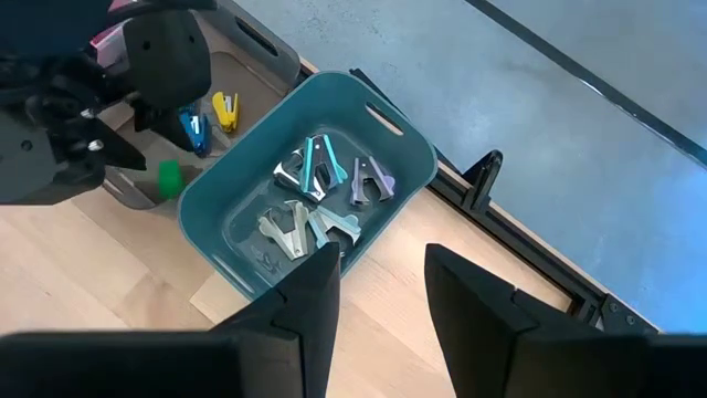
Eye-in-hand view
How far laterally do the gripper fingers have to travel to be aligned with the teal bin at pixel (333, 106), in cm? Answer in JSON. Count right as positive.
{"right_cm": -3.0}

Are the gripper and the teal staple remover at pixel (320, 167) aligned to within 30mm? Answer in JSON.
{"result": false}

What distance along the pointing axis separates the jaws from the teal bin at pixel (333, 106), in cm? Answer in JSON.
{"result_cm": 27.8}

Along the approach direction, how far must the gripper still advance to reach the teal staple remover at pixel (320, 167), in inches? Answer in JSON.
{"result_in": 10.0}

